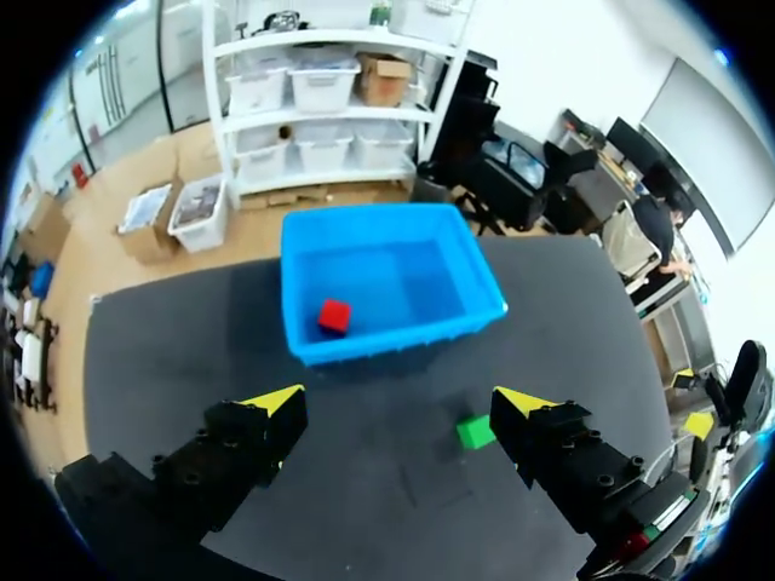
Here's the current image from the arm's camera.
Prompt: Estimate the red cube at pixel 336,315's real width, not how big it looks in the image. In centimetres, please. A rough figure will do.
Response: 3 centimetres

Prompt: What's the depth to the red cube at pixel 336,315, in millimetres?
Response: 265 millimetres or so.

